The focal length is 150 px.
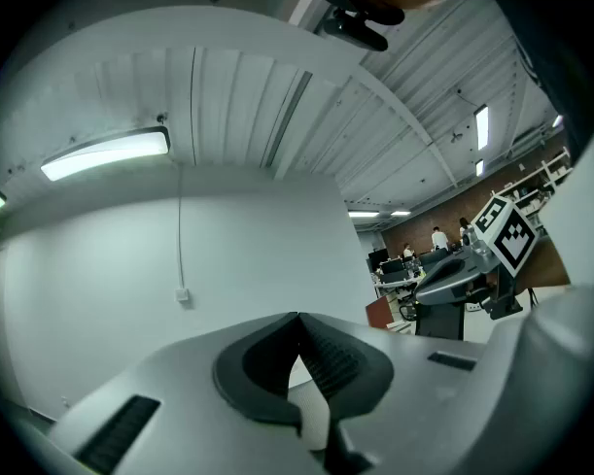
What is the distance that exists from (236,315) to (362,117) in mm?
2281

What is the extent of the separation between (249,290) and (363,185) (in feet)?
8.638

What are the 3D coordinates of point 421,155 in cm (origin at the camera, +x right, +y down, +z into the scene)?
(221.3, -148.2, 196.2)

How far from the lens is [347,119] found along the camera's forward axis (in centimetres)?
130.8

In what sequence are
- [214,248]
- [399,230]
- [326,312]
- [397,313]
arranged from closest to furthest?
1. [214,248]
2. [326,312]
3. [397,313]
4. [399,230]

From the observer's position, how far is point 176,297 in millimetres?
831

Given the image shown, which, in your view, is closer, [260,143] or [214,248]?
[214,248]

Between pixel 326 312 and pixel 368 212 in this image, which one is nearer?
pixel 326 312

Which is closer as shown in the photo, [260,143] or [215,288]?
[215,288]

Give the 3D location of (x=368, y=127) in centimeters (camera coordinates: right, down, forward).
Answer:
(85.4, -132.4, 142.2)

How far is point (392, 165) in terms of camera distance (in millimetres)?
2161

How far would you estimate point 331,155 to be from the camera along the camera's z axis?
1.779 m

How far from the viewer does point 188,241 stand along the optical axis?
1.039 metres

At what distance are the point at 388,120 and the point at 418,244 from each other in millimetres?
4710

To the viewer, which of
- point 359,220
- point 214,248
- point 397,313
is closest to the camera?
point 214,248

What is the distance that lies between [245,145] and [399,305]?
435.6 centimetres

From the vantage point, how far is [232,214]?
128.4cm

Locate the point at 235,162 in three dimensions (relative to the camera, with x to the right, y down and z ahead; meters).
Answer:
(-0.690, -0.848, 1.494)

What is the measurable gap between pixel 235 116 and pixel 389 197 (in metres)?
3.697

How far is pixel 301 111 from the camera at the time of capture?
103.0cm

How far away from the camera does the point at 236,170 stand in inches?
57.88

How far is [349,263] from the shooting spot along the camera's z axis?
5.395 ft

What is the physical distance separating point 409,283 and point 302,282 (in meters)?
2.832
